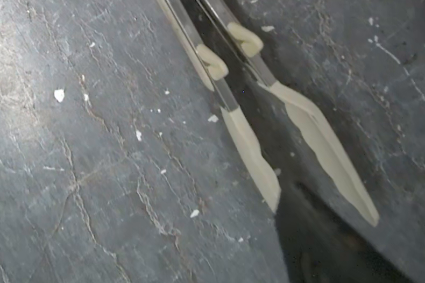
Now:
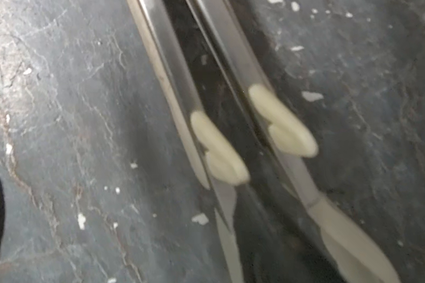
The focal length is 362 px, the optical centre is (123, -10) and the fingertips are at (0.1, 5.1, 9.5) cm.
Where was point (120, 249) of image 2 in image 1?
[166, 149]
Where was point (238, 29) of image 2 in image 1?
out of view
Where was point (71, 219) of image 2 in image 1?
[132, 136]
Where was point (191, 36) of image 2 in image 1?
[191, 4]
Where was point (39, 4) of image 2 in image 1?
[94, 1]
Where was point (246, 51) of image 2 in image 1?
[224, 7]
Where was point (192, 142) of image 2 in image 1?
[199, 63]
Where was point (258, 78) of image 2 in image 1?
[232, 20]
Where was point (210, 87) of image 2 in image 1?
[207, 34]
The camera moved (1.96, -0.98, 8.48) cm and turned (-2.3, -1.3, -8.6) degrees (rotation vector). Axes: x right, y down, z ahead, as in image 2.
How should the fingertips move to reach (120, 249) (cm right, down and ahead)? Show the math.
Match in image 1: (166, 149)
Lens distortion: small
Without the rotation = (166, 149) rotated by (2.3, 1.3, 8.6) degrees = (151, 137)
Shift in y = 137 − 249 = -112 px
Pixels from centre = 137 − (-10) = 147 px
Depth = (focal length × move down − pixels from centre × move ahead) / shift = (362 × (-0.98) − 147 × 8.48) / (-112) = (-354.76 − 1246.56) / (-112) = -1601.32 / (-112) = 14.3 cm
Right of the camera ≈ -0.1 cm
Down from the camera ≈ 9.6 cm
From the fingertips = (right, down, depth) − fingertips = (-0.1, 9.6, 14.3) − (0.1, 5.1, 9.5) = (-0.2, 4.5, 4.8) cm
Is that point where the fingertips would close? no
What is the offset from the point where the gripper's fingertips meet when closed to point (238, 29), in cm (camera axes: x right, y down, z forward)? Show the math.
Match in image 1: out of view, so can't triangulate
Depth by eye ≈ 11.0 cm
Right of the camera = (x − centre x) × depth / focal length = (238 − 123) × 11.0 / 362 = 3.5 cm
Down from the camera = (y − centre y) × depth / focal length = (29 − (-10)) × 11.0 / 362 = 1.2 cm
From the fingertips = (right, down, depth) − fingertips = (3.5, 1.2, 11.0) − (0.1, 5.1, 9.5) = (3.4, -3.9, 1.5) cm
Is that point where the fingertips would close? no
